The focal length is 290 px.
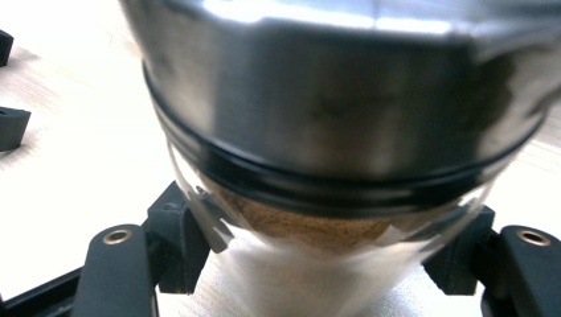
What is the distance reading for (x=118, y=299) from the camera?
0.163 ft

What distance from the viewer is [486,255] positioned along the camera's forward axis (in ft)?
0.232

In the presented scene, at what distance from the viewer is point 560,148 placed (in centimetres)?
16.7

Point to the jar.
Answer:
(331,164)

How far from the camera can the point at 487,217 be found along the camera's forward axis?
74 millimetres

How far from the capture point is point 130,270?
0.056m

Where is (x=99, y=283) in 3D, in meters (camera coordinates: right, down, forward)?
(-0.033, 0.023, 0.052)

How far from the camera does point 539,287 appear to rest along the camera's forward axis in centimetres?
5.2

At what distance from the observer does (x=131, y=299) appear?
0.050 meters

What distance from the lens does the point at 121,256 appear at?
0.193ft
